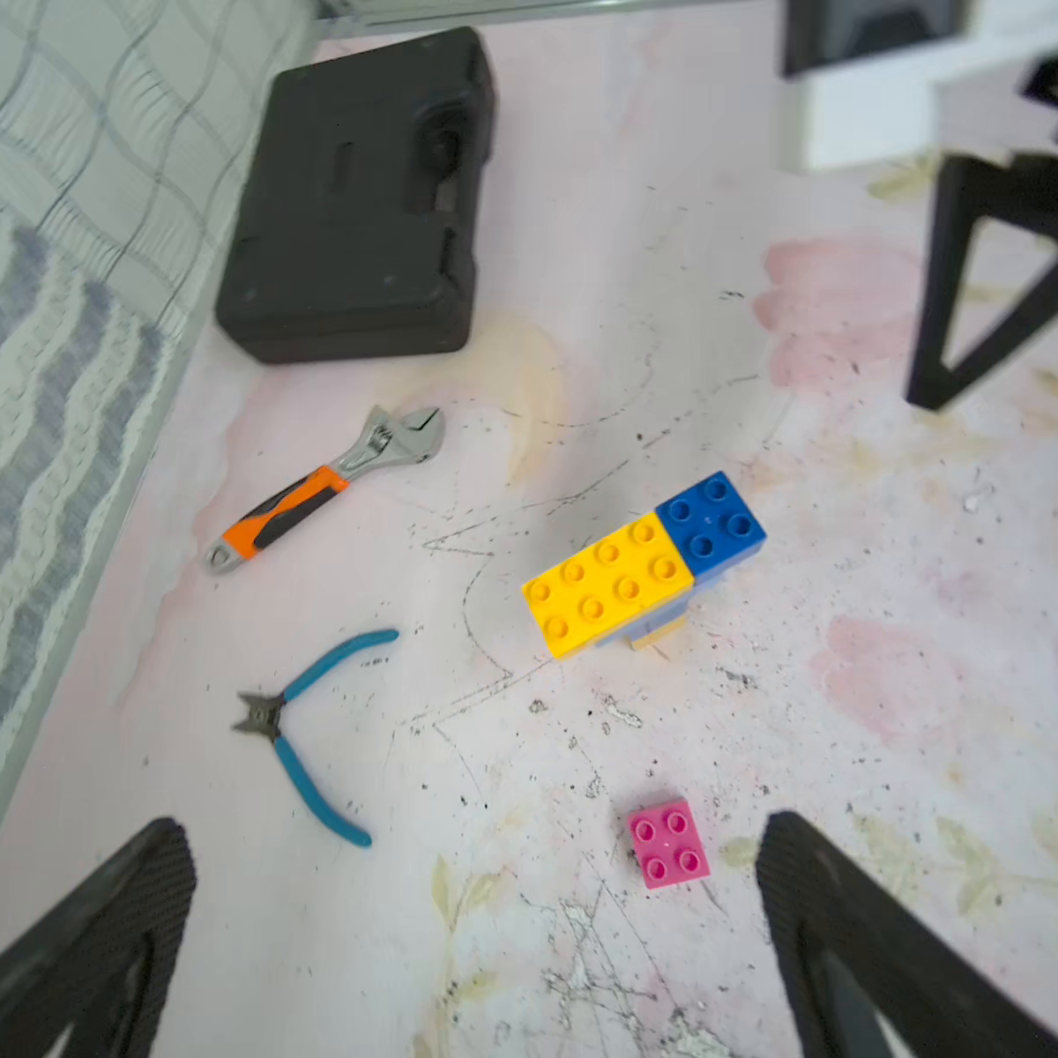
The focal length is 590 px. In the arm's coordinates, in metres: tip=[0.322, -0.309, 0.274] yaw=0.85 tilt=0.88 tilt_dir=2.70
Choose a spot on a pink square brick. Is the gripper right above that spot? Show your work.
Pink square brick: pixel (666, 831)
Going straight down, the gripper lands at: (622, 783)
Error right in the picture ≈ 0.021 m
Error up in the picture ≈ -0.020 m
Picture right, in the arm's axes = (cos(yaw), sin(yaw)) = (cos(0.85), sin(0.85)) = (0.660, 0.751)
Picture up, in the arm's axes = (-sin(yaw), cos(yaw)) = (-0.751, 0.660)
Move = error right × picture right + error up × picture up = 0.021 × (0.660, 0.751) + (-0.020) × (-0.751, 0.660) = (0.029, 0.003) m
Target = tip + move = (0.322, -0.309) + (0.029, 0.003) = (0.351, -0.306) m
Length of the move = √(0.029² + 0.003²) = 0.029 m
Lined up (within 0.02 m)? 0.029 ≥ 0.02, so no
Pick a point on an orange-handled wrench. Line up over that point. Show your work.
Orange-handled wrench: pixel (395, 443)
Going straight down, the gripper lands at: (622, 783)
Error right in the picture ≈ -0.136 m
Error up in the picture ≈ 0.207 m
Picture right, in the arm's axes = (cos(yaw), sin(yaw)) = (cos(0.85), sin(0.85)) = (0.660, 0.751)
Picture up, in the arm's axes = (-sin(yaw), cos(yaw)) = (-0.751, 0.660)
Move = error right × picture right + error up × picture up = -0.136 × (0.660, 0.751) + 0.207 × (-0.751, 0.660) = (-0.245, 0.034) m
Target = tip + move = (0.322, -0.309) + (-0.245, 0.034) = (0.077, -0.275) m
Length of the move = √((-0.245)² + 0.034²) = 0.247 m
Lined up to begin with (within 0.02 m)? 0.247 ≥ 0.02, so no
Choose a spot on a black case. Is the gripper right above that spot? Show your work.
Black case: pixel (348, 277)
Going straight down, the gripper lands at: (622, 783)
Error right in the picture ≈ -0.149 m
Error up in the picture ≈ 0.300 m
Picture right, in the arm's axes = (cos(yaw), sin(yaw)) = (cos(0.85), sin(0.85)) = (0.660, 0.751)
Picture up, in the arm's axes = (-sin(yaw), cos(yaw)) = (-0.751, 0.660)
Move = error right × picture right + error up × picture up = -0.149 × (0.660, 0.751) + 0.300 × (-0.751, 0.660) = (-0.324, 0.086) m
Target = tip + move = (0.322, -0.309) + (-0.324, 0.086) = (-0.002, -0.223) m
Length of the move = √((-0.324)² + 0.086²) = 0.335 m
Lined up (within 0.02 m)? 0.335 ≥ 0.02, so no
